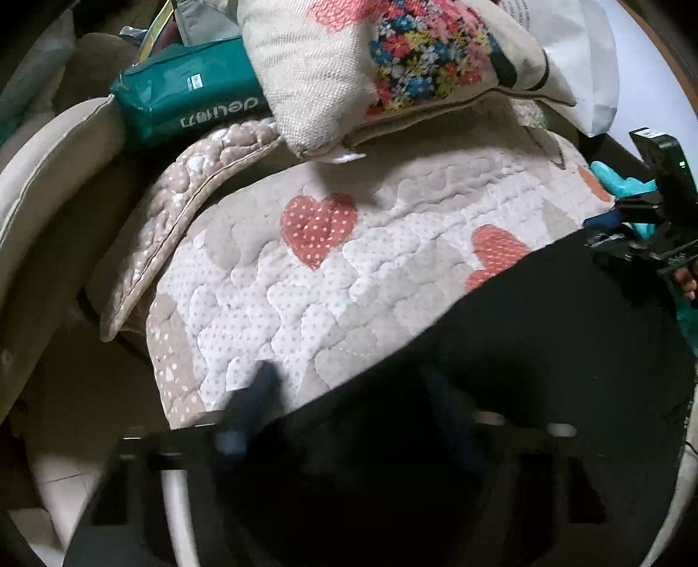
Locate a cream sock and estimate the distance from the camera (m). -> Can't see any cream sock.
